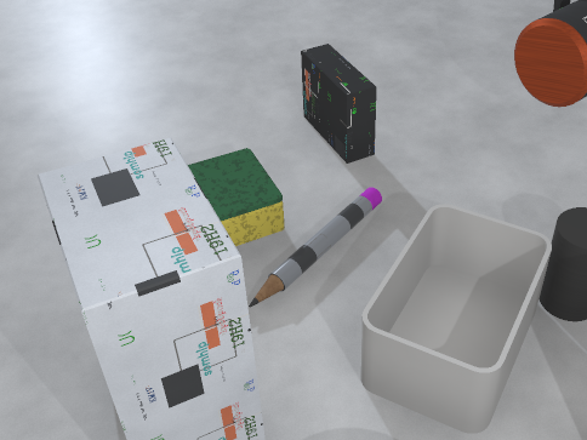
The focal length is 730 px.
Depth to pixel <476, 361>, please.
17.7 inches

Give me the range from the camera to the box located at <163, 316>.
11.9 inches

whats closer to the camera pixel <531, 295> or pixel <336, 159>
pixel <531, 295>

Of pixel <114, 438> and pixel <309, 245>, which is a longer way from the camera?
pixel <309, 245>

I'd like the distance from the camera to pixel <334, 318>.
19.1 inches

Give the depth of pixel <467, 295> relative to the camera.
19.3 inches

